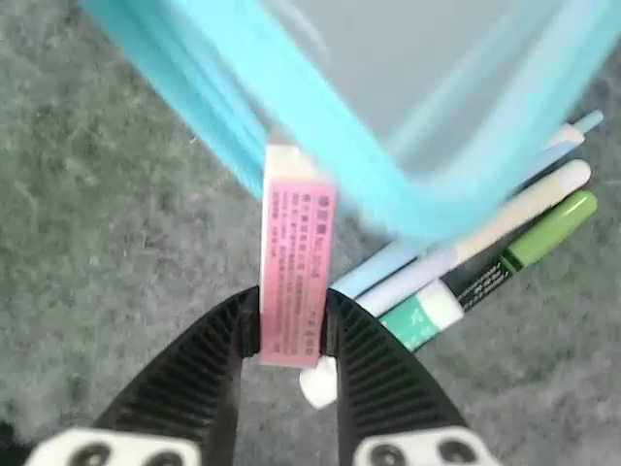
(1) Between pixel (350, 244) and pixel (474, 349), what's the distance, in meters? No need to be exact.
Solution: 0.08 meters
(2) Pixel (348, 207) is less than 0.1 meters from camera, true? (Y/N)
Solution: N
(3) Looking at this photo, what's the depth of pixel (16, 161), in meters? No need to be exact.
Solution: 0.18 meters
